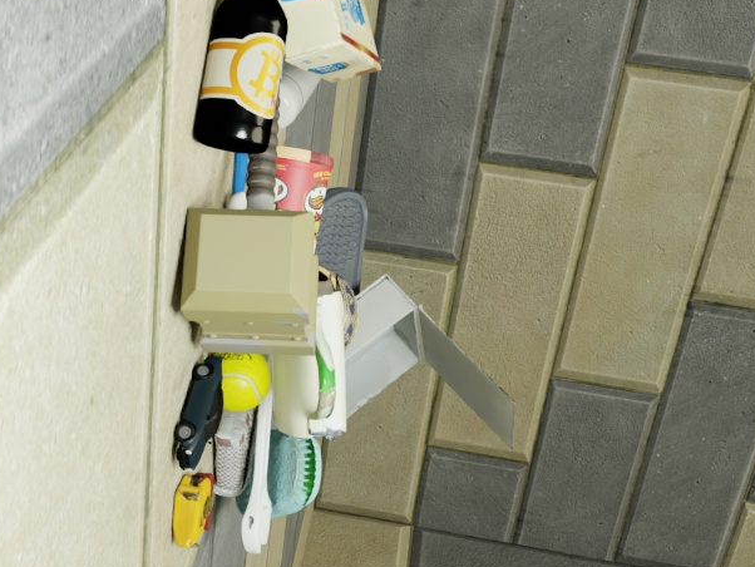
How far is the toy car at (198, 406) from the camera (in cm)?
105.3
